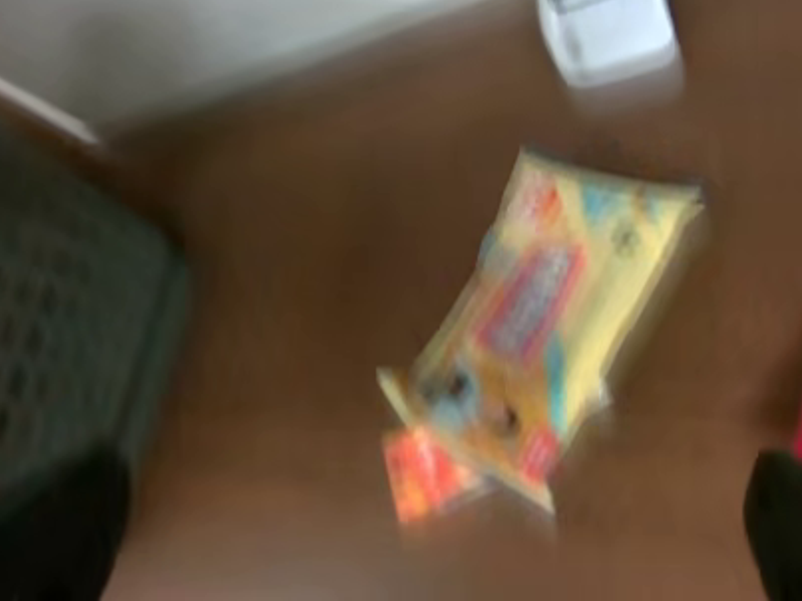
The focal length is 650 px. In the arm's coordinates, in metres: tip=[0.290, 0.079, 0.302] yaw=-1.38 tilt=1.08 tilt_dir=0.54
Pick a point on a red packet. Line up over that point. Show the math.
Red packet: at (432, 480)
Going straight down, the gripper lands at: (775, 590)
Offset right in the image ≈ -0.194 m
Offset up in the image ≈ 0.070 m
Image right, in the arm's axes = (cos(yaw), sin(yaw)) = (cos(-1.38), sin(-1.38)) = (0.190, -0.982)
Image up, in the arm's axes = (-sin(yaw), cos(yaw)) = (0.982, 0.190)
Move = offset right · image right + offset up · image up = -0.194 · (0.190, -0.982) + 0.070 · (0.982, 0.190) = (0.032, 0.204) m
New position = tip + move = (0.290, 0.079) + (0.032, 0.204) = (0.322, 0.283) m
Length of the move = √(0.032² + 0.204²) = 0.206 m
Lined up before moving (within 0.02 m)? 0.206 ≥ 0.02, so no
